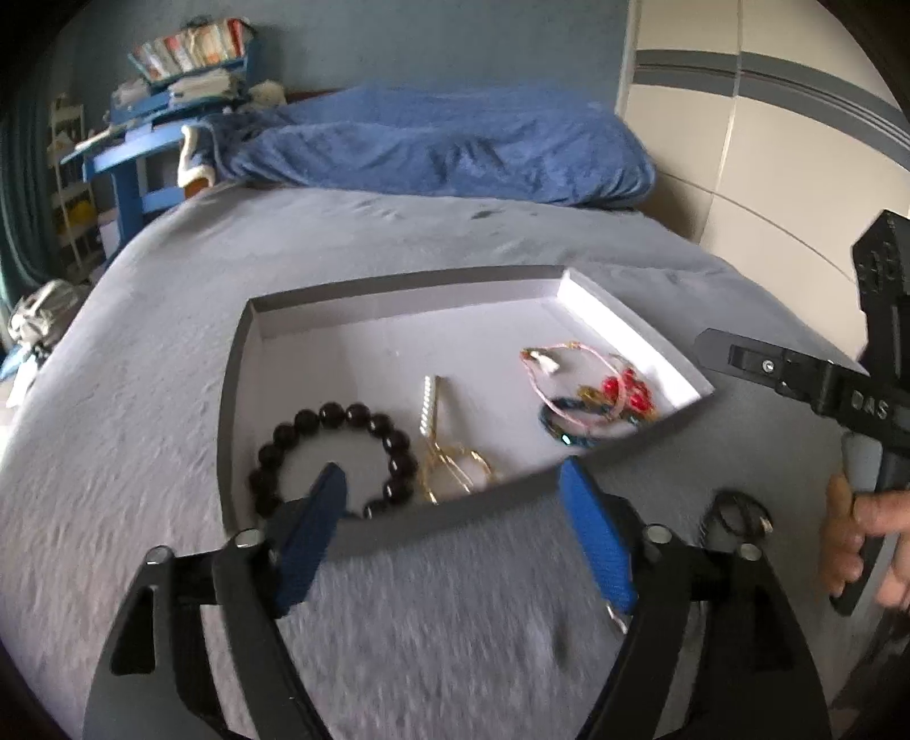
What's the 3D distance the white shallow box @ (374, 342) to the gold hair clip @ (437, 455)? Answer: 11.0 cm.
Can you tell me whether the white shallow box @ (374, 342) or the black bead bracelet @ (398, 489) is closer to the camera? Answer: The black bead bracelet.
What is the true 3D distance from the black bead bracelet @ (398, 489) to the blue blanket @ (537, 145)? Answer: 101.3 cm.
